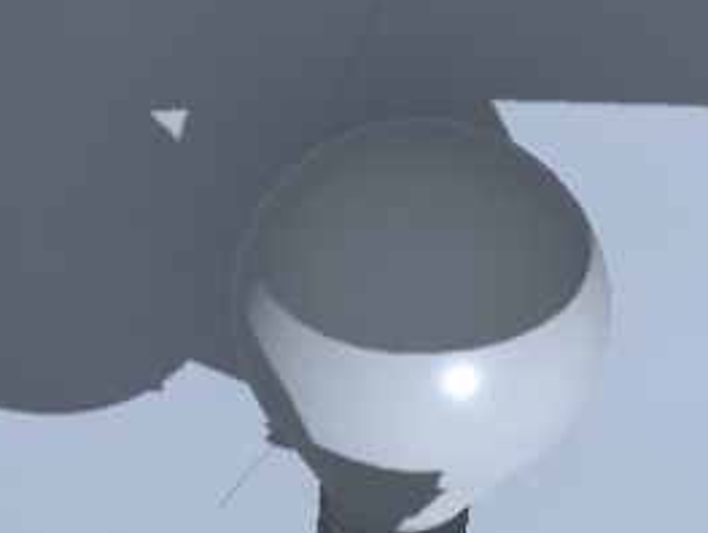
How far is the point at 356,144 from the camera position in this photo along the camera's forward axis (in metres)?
0.123

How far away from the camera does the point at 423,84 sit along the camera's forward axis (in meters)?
0.149

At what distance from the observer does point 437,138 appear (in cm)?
12.1

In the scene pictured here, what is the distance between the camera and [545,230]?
11.6 centimetres

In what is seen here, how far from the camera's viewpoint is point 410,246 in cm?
11.0

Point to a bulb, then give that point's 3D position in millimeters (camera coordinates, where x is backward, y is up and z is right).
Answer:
(415, 340), at (-109, -9, 7)
